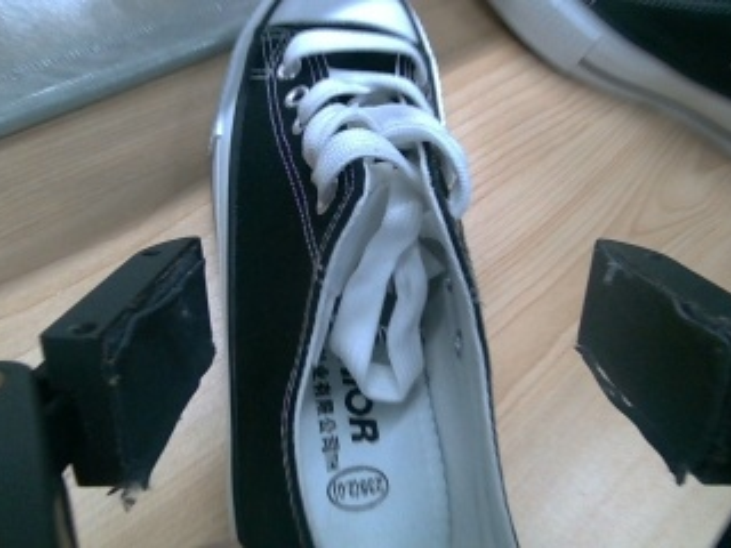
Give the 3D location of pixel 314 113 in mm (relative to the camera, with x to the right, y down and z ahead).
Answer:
(-15, -48, 149)

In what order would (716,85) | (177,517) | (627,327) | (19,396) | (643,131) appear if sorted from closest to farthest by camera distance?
1. (19,396)
2. (627,327)
3. (177,517)
4. (716,85)
5. (643,131)

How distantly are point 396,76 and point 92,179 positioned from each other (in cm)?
12.1

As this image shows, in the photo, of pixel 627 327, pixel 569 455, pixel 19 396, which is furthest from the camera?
pixel 569 455

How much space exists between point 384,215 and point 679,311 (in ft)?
0.23

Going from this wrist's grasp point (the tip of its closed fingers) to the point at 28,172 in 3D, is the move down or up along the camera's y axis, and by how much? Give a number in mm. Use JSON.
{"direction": "up", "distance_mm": 33}

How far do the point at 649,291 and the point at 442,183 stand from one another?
0.06 metres

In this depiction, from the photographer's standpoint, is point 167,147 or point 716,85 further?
point 716,85

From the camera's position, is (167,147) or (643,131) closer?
(167,147)

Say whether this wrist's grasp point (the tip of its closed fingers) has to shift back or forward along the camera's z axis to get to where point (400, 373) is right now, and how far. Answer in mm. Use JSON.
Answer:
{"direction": "forward", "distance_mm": 23}

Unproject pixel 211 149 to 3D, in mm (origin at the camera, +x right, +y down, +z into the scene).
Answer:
(-64, -51, 204)

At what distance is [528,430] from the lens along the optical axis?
0.18 m

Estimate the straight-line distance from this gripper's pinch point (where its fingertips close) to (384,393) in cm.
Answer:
4.1

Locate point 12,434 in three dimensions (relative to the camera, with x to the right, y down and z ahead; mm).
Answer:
(-42, 19, 58)

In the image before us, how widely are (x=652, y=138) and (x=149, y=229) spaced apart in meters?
0.26

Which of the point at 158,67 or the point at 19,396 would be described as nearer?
the point at 19,396

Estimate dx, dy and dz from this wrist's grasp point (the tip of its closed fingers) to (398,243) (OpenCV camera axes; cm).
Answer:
(0.4, -0.3, 2.1)

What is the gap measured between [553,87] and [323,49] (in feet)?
0.52

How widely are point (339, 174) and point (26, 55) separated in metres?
0.17

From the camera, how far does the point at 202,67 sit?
22.2 centimetres

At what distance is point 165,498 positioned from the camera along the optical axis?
0.491 feet

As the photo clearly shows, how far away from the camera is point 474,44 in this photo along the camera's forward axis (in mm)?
271

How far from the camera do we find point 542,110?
26.1 cm

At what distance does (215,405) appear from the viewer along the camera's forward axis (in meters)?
0.16

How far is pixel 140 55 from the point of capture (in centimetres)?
21.0

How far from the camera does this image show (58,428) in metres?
0.07

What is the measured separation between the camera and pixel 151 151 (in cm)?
19.9
